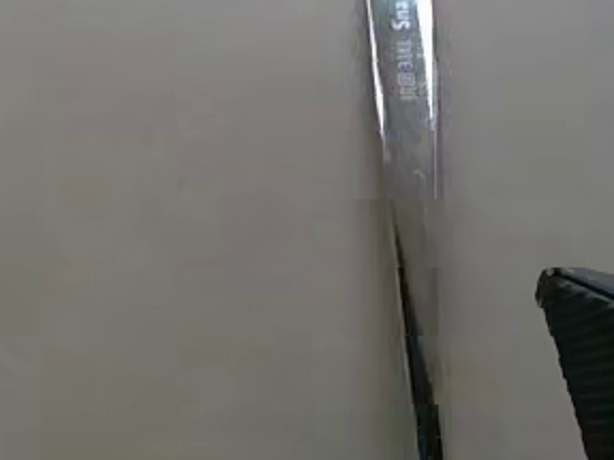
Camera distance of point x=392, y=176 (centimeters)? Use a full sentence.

Point x=392, y=176 sits 17.0 cm from the camera.

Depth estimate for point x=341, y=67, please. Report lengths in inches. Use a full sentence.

Relative to the camera, point x=341, y=67 sits at a depth of 7.3 in.

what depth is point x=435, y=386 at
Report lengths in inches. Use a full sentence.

In camera coordinates, point x=435, y=386 has a depth of 5.9 in.

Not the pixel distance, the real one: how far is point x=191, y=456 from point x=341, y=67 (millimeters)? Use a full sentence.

A string stretched from point x=191, y=456 to point x=341, y=67 would measure 90 mm.

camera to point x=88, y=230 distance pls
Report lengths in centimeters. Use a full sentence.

The distance from the camera to point x=88, y=230 is 16.7 cm.

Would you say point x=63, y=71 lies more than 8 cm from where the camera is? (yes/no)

yes

